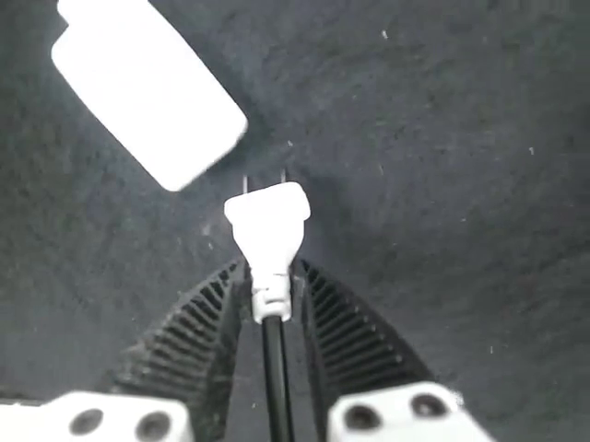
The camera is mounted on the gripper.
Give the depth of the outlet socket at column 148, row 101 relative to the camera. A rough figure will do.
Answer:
approximately 11 cm
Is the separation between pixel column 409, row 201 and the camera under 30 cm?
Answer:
yes
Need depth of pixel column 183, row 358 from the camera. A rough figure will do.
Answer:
approximately 9 cm
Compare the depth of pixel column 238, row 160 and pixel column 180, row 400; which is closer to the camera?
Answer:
pixel column 180, row 400
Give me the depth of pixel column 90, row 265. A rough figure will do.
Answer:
approximately 17 cm
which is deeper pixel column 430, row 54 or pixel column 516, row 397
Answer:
pixel column 516, row 397
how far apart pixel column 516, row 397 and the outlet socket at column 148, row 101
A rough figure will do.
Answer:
approximately 19 cm
